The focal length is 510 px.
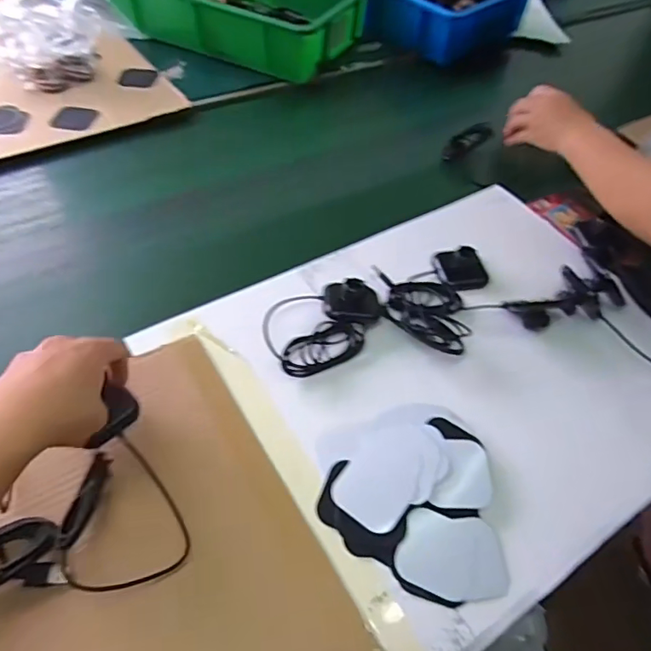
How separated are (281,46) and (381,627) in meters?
0.781

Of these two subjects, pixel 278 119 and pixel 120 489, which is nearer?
pixel 120 489

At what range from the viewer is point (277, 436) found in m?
0.450

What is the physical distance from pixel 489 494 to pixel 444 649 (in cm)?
11.8

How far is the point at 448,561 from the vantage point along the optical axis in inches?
15.61

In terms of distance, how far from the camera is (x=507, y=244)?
2.050 feet

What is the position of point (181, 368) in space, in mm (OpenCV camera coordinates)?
(-135, 41, 485)

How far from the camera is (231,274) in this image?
65.3 centimetres

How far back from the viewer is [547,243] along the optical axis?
2.026 feet

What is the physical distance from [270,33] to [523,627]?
110.1cm

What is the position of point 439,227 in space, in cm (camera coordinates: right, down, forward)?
(14.2, -12.2, 64.1)

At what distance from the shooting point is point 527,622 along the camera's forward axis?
941 mm

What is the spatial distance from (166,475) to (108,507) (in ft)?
0.156

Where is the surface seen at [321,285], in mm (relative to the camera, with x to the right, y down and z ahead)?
(-4, -43, 558)

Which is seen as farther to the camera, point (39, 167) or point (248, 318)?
point (39, 167)

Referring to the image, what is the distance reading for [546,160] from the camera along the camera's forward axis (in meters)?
0.734

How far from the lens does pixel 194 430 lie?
0.450 metres

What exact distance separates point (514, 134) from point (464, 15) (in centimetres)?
27.5

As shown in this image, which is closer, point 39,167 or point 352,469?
point 352,469

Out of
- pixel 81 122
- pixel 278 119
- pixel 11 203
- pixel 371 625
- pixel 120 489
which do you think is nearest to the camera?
pixel 371 625

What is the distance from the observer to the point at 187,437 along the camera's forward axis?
0.445 m

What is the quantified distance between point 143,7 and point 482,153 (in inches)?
24.35

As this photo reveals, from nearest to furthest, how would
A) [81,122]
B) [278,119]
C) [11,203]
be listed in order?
[11,203], [81,122], [278,119]
